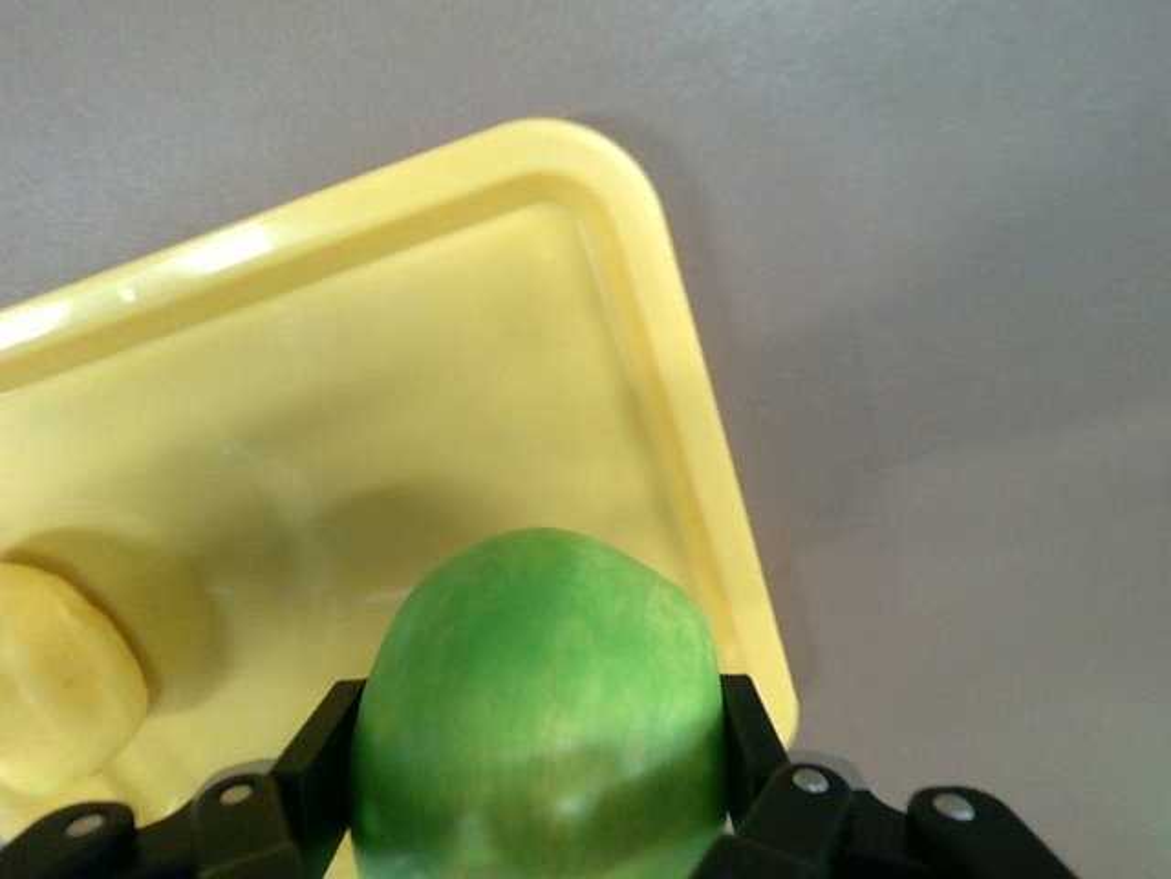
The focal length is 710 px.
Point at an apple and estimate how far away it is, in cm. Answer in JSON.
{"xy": [538, 733], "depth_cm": 11.5}
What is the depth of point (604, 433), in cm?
26.1
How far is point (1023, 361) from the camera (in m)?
0.26
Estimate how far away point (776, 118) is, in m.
0.23
